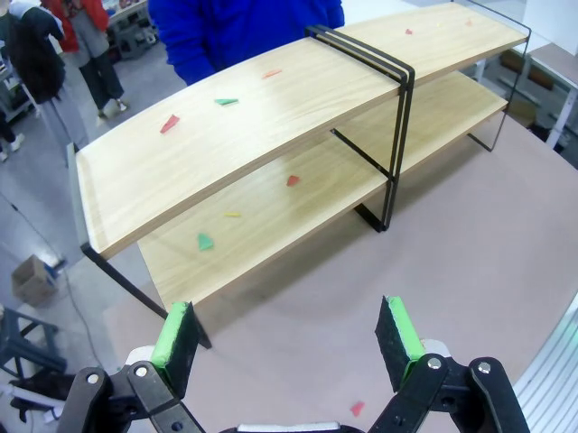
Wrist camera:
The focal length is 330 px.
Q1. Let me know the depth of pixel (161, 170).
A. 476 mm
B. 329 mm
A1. B. 329 mm

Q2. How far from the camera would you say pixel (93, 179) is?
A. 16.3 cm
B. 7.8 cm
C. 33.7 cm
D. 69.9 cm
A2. C. 33.7 cm

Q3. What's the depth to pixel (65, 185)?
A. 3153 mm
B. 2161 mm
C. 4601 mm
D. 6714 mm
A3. B. 2161 mm

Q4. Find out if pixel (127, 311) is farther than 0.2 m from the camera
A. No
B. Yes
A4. B. Yes

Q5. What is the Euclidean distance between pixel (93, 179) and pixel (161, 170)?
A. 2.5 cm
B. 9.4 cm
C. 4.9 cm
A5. B. 9.4 cm

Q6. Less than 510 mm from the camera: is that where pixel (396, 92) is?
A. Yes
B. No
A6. A. Yes

